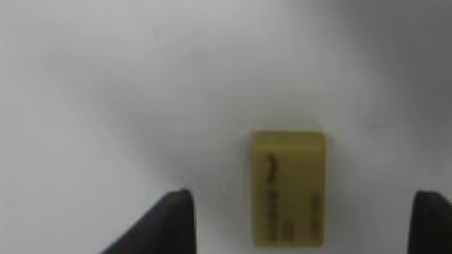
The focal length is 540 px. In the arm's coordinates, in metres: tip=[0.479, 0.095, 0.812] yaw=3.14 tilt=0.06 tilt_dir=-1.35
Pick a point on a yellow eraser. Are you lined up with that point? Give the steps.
Yellow eraser: at (290, 189)
Going straight down, the gripper lands at: (299, 168)
Error right in the picture ≈ -0.002 m
Error up in the picture ≈ -0.007 m
Picture right, in the arm's axes = (cos(yaw), sin(yaw)) = (cos(3.14), sin(3.14)) = (-1.000, 0.002)
Picture up, in the arm's axes = (-sin(yaw), cos(yaw)) = (-0.002, -1.000)
Move = error right × picture right + error up × picture up = -0.002 × (-1.000, 0.002) + (-0.007) × (-0.002, -1.000) = (0.002, 0.007) m
New position = tip + move = (0.479, 0.095) + (0.002, 0.007) = (0.481, 0.102) m
Length of the move = √(0.002² + 0.007²) = 0.007 m
Lined up (within 0.02 m)? 0.007 < 0.02, so yes
